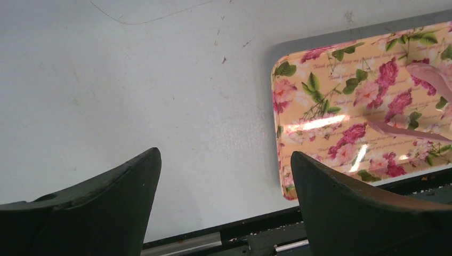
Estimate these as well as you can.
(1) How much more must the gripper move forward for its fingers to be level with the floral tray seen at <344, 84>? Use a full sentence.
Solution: Looking down the gripper's axis, the fingertips are behind the floral tray seen at <344, 84> by 14.5 centimeters.
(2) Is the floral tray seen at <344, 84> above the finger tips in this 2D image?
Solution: Yes.
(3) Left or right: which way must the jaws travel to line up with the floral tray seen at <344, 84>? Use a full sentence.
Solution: To bring the tool in line with the floral tray seen at <344, 84>, nudge it right.
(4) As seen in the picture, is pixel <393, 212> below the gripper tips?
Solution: Yes.
